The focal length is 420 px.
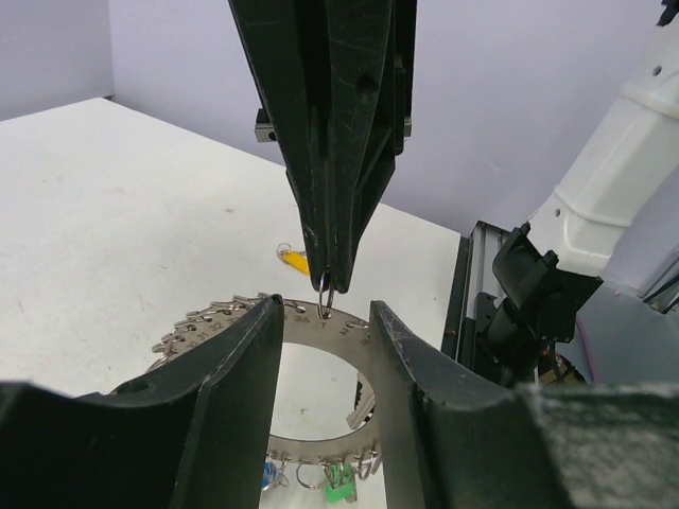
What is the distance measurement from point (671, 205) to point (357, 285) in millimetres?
481

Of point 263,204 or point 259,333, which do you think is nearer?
point 259,333

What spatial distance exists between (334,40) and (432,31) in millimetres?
535

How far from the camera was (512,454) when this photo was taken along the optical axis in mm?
34

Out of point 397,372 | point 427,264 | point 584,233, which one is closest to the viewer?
point 397,372

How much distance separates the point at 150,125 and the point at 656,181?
0.719m

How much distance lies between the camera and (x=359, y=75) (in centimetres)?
14.6

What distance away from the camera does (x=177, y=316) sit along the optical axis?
40.6 centimetres

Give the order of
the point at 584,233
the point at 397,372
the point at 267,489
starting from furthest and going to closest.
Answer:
the point at 584,233 > the point at 267,489 > the point at 397,372

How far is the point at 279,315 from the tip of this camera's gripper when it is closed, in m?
0.016

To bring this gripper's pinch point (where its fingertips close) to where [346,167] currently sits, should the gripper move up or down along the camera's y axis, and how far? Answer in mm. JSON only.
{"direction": "up", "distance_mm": 52}

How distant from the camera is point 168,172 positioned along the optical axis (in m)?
0.611

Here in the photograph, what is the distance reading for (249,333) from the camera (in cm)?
10.7

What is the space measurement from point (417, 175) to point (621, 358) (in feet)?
1.298

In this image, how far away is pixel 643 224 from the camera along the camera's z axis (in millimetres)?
622

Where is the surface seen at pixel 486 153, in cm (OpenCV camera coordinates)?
(23.4, -16.7, 65.3)

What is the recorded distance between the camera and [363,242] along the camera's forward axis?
23.18 inches

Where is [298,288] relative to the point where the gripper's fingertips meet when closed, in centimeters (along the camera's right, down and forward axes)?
(-3.9, 1.7, 32.9)

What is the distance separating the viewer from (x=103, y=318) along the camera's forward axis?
1.255 ft

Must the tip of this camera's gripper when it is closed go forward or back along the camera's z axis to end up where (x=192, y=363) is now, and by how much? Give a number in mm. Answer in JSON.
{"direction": "back", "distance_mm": 62}

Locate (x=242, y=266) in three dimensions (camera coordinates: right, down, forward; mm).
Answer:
(-110, 9, 486)

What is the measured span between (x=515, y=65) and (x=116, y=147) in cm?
59.7

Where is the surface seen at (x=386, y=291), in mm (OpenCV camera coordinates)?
(61, 39, 516)

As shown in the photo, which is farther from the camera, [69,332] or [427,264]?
[427,264]

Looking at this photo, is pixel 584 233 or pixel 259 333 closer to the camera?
pixel 259 333

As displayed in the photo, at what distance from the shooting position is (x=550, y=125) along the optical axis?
604 millimetres

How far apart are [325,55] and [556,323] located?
33.4cm
